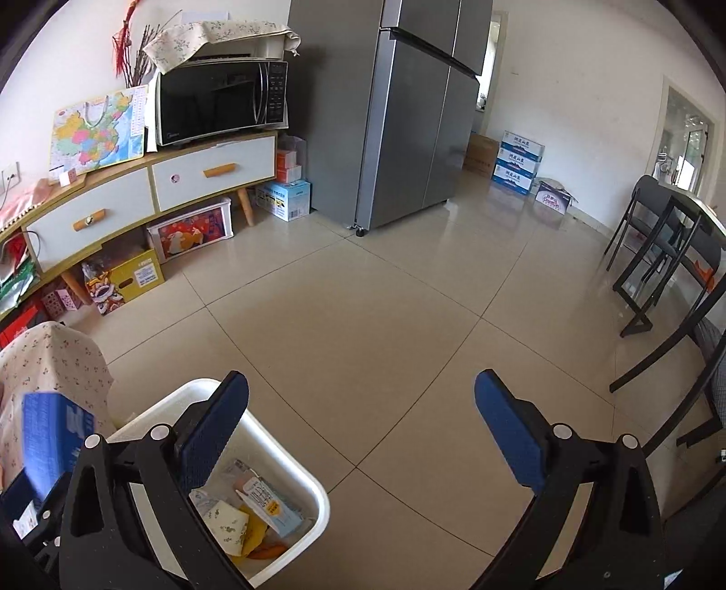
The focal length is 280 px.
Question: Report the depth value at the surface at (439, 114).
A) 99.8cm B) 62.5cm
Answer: A

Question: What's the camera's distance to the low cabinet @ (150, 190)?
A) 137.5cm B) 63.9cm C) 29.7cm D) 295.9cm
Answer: B

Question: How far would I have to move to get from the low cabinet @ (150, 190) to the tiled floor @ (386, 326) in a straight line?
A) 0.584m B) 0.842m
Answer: B

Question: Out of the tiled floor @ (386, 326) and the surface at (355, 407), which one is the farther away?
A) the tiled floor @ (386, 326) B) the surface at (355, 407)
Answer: A

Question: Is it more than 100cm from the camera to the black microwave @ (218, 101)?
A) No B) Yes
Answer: A

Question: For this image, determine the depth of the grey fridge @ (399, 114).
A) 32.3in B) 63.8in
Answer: A

